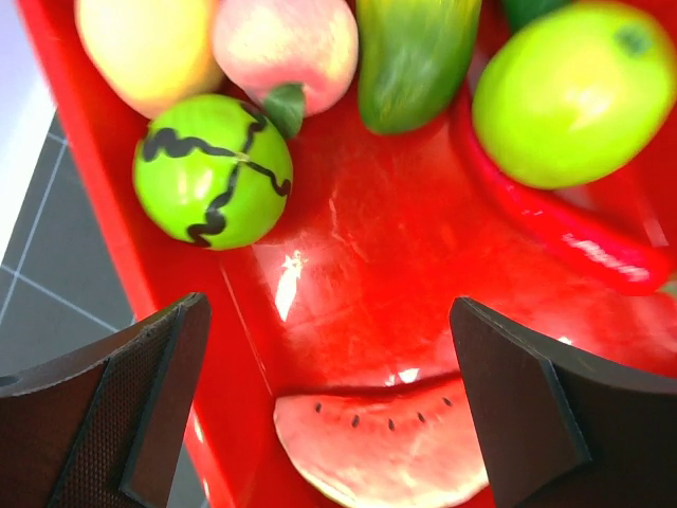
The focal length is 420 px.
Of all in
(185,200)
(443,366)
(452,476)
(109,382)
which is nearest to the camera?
(109,382)

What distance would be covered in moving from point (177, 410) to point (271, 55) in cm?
16.5

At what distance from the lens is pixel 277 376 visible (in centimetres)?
27.5

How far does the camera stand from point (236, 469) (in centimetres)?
21.8

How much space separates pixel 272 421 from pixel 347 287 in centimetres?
9.9

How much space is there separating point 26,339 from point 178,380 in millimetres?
279

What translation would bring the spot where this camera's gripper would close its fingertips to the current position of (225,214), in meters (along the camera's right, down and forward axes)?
(-0.052, -0.039, 0.052)

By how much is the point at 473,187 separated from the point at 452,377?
11.5 cm

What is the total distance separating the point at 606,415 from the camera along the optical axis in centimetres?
6.6

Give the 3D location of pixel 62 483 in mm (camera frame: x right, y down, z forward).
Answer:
(-48, 39, 71)

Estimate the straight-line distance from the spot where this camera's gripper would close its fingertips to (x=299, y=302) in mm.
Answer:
124

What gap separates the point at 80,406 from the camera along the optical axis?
7.4 centimetres

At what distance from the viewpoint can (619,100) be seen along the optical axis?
16.8cm

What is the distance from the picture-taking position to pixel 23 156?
311 mm

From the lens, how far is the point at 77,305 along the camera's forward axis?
12.12 inches

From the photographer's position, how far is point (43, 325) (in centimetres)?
31.4

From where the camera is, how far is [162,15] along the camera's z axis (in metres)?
0.204

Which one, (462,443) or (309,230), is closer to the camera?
(462,443)

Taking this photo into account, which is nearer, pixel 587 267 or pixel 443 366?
pixel 587 267

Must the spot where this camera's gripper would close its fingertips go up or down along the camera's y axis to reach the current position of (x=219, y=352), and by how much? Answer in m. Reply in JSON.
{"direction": "down", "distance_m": 0.038}

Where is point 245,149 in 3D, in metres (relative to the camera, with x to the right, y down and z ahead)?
(-0.045, -0.051, 0.199)

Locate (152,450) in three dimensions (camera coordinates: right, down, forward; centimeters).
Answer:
(-4.7, 4.9, 10.3)

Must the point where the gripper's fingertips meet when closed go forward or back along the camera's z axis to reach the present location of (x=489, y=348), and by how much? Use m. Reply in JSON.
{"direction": "back", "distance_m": 0.035}

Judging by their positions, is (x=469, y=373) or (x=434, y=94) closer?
(x=469, y=373)

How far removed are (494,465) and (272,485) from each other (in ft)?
0.556

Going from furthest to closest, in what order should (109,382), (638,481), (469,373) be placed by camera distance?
(469,373) > (109,382) > (638,481)
